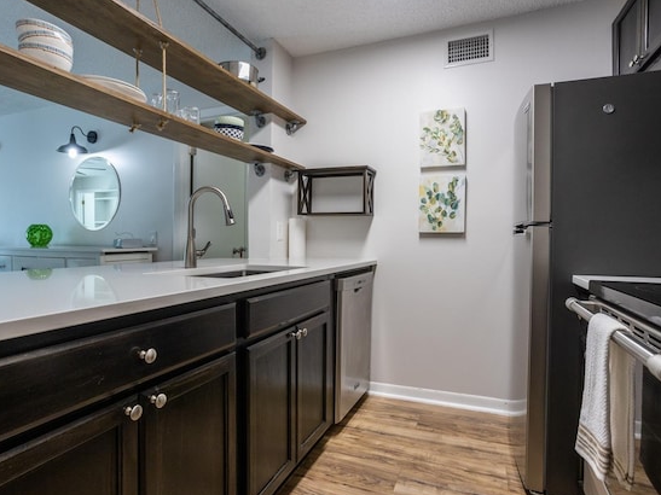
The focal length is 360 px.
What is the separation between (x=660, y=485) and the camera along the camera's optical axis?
82 centimetres

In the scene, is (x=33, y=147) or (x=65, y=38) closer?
(x=65, y=38)

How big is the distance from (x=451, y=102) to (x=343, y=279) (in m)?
1.38

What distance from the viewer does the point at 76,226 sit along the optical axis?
4.08m

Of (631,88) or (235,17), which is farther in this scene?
(235,17)

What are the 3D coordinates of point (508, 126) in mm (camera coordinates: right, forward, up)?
(1094, 2219, 746)

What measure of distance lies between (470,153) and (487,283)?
826 millimetres

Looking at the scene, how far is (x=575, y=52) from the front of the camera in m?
2.08

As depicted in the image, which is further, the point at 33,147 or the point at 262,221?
the point at 33,147

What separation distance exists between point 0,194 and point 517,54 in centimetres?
571

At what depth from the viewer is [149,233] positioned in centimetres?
357

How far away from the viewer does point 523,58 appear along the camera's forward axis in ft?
7.17

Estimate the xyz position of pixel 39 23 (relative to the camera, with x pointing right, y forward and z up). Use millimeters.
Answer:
(-926, 1172, 713)

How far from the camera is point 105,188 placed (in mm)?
3835

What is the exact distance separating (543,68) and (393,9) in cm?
96

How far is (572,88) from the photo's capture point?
142 cm

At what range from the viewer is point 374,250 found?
2.55 metres

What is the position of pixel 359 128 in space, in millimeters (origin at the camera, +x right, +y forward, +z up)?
(209, 2584, 846)

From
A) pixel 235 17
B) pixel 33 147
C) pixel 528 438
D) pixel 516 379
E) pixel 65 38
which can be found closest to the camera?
pixel 65 38

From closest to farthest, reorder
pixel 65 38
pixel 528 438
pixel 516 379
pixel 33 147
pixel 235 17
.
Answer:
pixel 65 38 → pixel 528 438 → pixel 516 379 → pixel 235 17 → pixel 33 147

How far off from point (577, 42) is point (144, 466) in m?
2.79

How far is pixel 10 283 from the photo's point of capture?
1.06 m

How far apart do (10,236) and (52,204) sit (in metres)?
0.84
